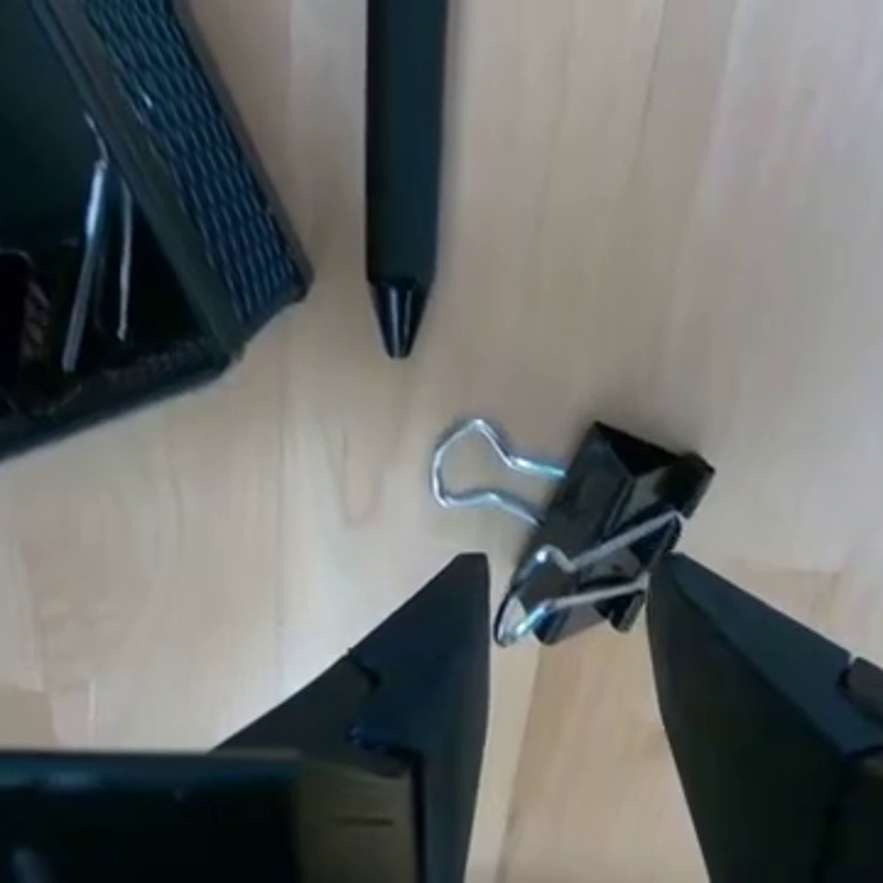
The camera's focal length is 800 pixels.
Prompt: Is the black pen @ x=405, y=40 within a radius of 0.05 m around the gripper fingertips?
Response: no

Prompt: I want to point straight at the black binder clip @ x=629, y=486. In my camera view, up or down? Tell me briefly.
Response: Camera frame says up.

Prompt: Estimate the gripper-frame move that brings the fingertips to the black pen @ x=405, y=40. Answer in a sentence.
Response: It's 0.019 m left, 0.069 m up and 0.010 m forward in the gripper's frame.

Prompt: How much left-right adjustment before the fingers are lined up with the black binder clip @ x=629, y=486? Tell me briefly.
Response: Probably 0.012 m right.

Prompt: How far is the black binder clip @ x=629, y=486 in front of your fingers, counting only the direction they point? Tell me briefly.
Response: Estimated 0.010 m.

